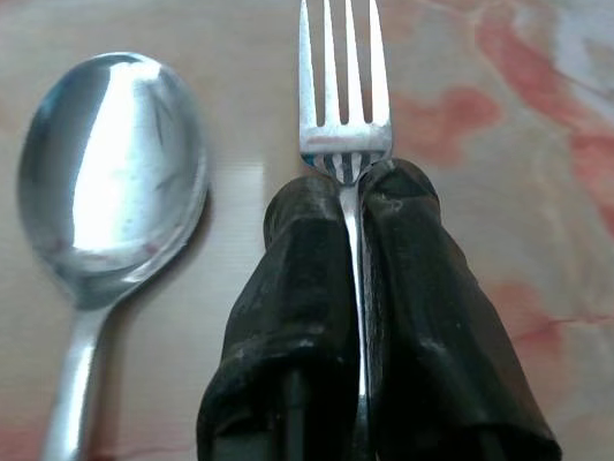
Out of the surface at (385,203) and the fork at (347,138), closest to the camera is the surface at (385,203).
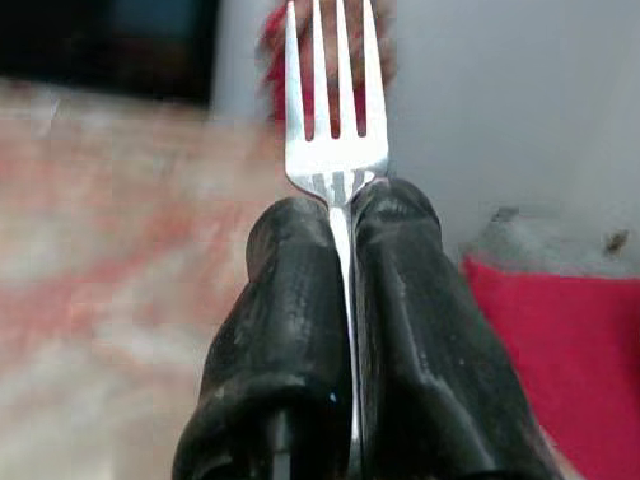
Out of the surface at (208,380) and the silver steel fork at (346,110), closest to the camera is the surface at (208,380).
